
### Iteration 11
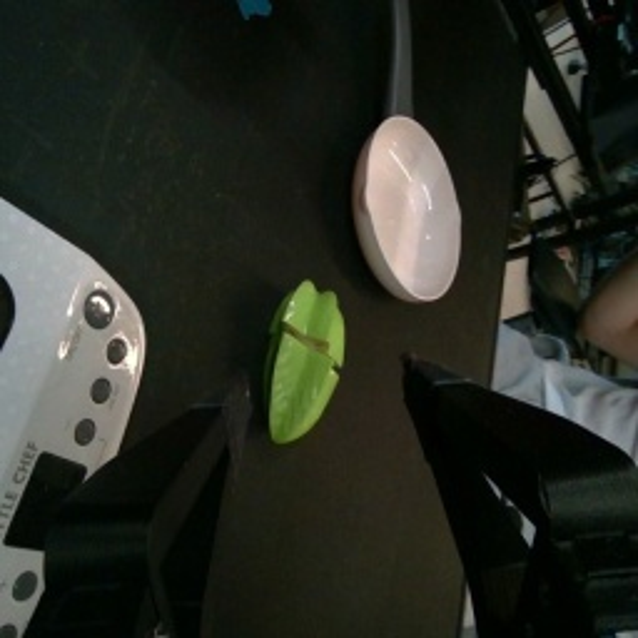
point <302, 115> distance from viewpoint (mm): 265
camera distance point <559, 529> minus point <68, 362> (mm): -78

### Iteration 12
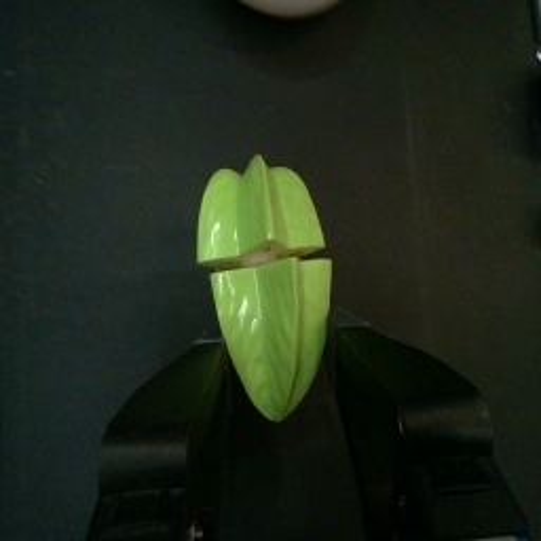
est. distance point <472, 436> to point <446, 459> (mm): 7
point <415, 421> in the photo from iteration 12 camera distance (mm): 71
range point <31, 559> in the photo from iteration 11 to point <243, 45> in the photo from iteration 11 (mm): 226
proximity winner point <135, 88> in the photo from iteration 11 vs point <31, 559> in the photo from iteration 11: point <31, 559> in the photo from iteration 11
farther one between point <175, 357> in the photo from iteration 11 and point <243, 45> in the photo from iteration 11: point <243, 45> in the photo from iteration 11
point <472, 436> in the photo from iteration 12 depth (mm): 71
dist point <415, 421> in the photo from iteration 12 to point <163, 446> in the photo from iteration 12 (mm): 54
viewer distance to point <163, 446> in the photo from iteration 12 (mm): 70
